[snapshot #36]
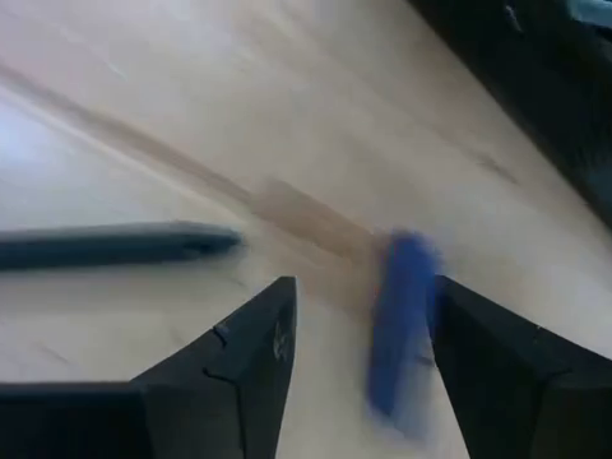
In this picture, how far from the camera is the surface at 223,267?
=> 11.5 cm.
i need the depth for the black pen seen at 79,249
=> 11.5 cm.
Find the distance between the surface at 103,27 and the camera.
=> 11.5 cm.
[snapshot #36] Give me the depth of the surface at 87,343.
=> 11.5 cm.
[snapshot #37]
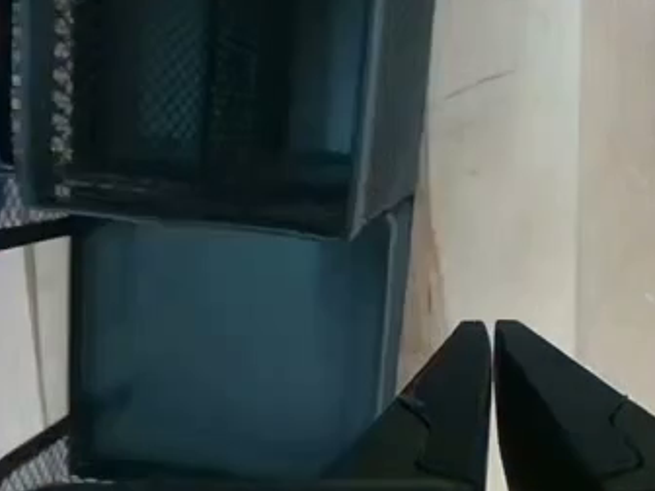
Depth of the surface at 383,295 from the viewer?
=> 18.3 cm.
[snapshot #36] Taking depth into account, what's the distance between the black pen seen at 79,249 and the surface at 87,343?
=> 2.6 cm.
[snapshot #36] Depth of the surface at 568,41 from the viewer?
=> 10.3 cm.
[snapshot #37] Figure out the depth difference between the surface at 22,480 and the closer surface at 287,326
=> 3.5 cm.
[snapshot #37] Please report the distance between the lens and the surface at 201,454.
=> 21.2 cm.
